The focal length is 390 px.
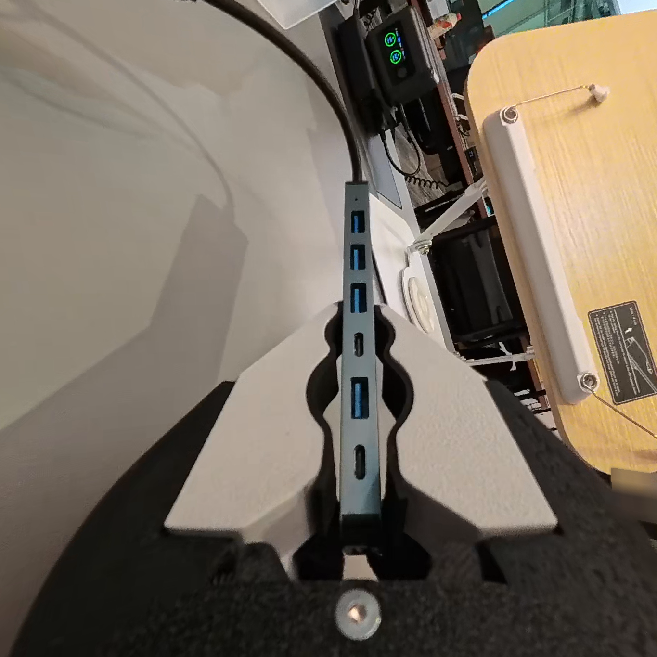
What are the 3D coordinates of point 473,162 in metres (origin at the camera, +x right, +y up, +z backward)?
(0.834, 0.933, -2.178)

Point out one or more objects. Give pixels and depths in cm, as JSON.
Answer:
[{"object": "slim grey USB hub", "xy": [357, 280], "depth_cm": 12.9}, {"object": "wooden lap desk", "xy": [652, 210], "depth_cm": 27.6}]

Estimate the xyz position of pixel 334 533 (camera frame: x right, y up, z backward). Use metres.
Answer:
(0.003, -0.078, -0.144)

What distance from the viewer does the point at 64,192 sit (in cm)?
12.6

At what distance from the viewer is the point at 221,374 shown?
0.156 metres

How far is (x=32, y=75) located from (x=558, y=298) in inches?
10.75

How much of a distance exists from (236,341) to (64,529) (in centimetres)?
8.6

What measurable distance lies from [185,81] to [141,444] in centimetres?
16.7

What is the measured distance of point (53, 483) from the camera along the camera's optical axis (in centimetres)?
9.9

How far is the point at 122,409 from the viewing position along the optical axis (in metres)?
0.119

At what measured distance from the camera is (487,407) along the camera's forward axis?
0.084m

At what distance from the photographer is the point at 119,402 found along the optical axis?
0.119 meters

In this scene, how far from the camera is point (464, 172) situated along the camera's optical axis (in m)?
2.074

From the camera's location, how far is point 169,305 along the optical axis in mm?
145

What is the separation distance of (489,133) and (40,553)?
0.322 m
